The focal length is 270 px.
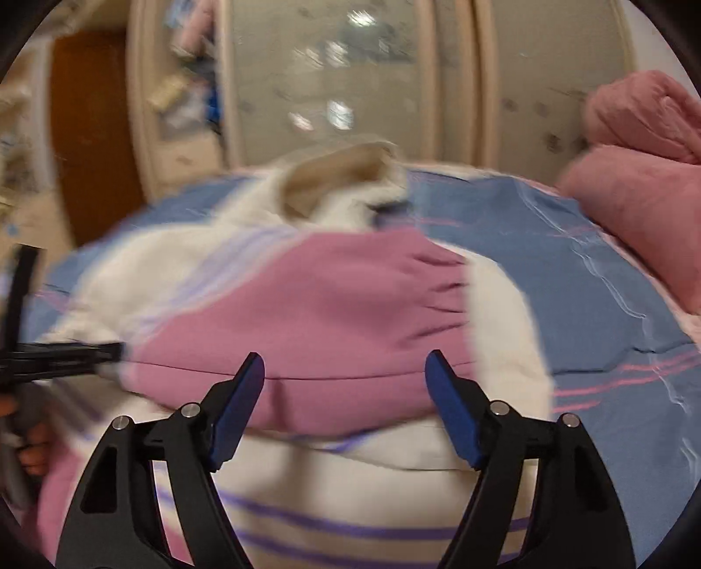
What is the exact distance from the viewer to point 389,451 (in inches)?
5.43

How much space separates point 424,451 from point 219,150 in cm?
133.5

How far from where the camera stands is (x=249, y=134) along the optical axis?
0.949m

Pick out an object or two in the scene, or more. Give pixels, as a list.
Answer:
- pink quilt [648,183]

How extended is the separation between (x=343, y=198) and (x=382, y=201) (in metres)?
0.076

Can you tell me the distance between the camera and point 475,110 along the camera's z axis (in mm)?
783

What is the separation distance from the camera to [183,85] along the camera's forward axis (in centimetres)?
85.6

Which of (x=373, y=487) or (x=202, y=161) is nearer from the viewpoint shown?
(x=373, y=487)

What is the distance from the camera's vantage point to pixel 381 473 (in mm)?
132

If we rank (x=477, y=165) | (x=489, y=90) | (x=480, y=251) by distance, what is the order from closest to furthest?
(x=480, y=251), (x=489, y=90), (x=477, y=165)

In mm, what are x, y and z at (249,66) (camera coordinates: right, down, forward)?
(-392, -878, 763)

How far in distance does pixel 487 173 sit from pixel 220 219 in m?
0.833

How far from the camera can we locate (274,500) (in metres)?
0.120

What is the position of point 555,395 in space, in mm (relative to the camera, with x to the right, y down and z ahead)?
(170, 89, 161)

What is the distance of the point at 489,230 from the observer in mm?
434

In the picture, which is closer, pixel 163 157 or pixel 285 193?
pixel 285 193

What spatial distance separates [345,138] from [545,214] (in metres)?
0.746

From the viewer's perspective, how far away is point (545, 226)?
443 mm
